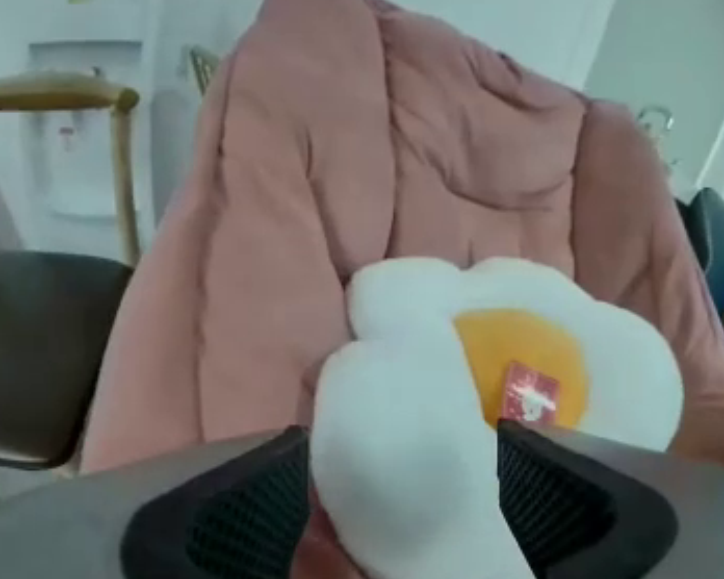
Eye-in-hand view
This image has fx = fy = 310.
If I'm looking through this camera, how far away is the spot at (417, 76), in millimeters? 304
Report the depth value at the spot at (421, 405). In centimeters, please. 14.0
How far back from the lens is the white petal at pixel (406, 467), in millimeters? 123
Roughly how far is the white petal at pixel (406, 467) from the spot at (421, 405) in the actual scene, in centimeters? 2.9
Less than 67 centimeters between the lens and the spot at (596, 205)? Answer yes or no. yes
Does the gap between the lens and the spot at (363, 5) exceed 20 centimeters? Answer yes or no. yes
